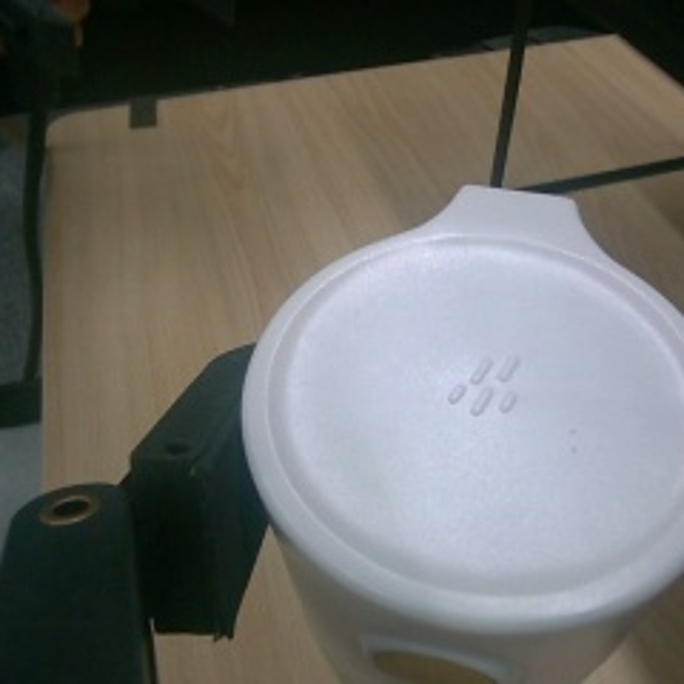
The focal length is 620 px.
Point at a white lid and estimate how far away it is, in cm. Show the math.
Pixel: (491, 428)
Endpoints: (329, 268), (647, 595)
Size in the image = √((647 − 329)² + (595 − 268)²) = 456 px
Actual size ≈ 6.0 cm
Depth = focal length × actual size ÷ size in the image = 620 × 6.0 ÷ 456 = 8.2 cm
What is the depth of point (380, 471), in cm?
7.4
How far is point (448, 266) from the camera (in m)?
0.095
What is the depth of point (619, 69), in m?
0.752
